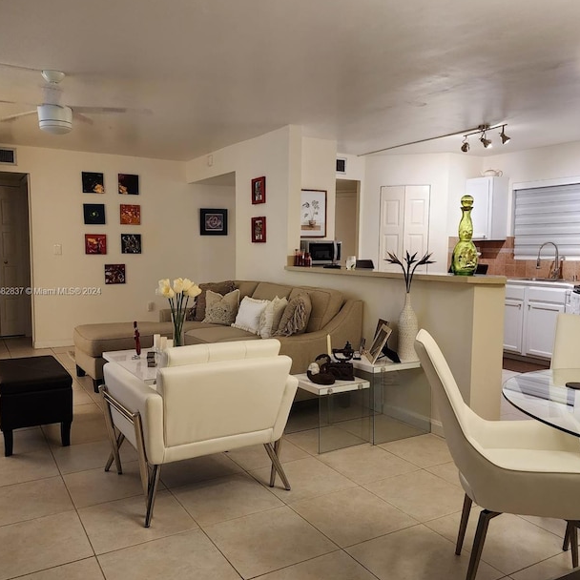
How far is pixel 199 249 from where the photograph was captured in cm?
774

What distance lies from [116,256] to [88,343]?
2.64m

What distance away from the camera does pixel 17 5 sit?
8.74 ft

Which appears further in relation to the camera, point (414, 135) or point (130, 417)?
point (414, 135)

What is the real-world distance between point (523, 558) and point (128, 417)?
6.15 feet

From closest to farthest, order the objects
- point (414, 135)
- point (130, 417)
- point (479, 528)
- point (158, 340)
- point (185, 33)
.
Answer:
1. point (479, 528)
2. point (130, 417)
3. point (185, 33)
4. point (158, 340)
5. point (414, 135)

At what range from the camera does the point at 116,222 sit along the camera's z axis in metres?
7.08

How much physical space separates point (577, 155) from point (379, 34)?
13.6ft

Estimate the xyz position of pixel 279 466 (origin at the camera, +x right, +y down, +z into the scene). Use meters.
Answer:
(-0.05, 0.96, 2.85)

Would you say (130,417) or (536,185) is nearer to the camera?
(130,417)

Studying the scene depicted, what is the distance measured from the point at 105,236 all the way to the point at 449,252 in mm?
4616

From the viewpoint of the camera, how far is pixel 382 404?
3900mm

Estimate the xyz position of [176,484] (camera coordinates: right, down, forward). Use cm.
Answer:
(-63, 107, 291)

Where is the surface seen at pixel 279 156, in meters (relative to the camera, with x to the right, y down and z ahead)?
(-0.10, -1.37, 5.44)

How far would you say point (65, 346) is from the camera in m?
6.80

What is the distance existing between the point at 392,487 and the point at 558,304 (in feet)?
12.5

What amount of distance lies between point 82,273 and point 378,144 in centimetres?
411

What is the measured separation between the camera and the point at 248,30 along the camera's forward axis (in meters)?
2.96

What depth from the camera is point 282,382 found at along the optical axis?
265 centimetres

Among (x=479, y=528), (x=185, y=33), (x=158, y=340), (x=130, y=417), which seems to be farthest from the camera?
(x=158, y=340)

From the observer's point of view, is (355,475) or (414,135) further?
(414,135)

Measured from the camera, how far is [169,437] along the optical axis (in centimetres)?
242

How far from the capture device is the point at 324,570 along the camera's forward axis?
2.14m
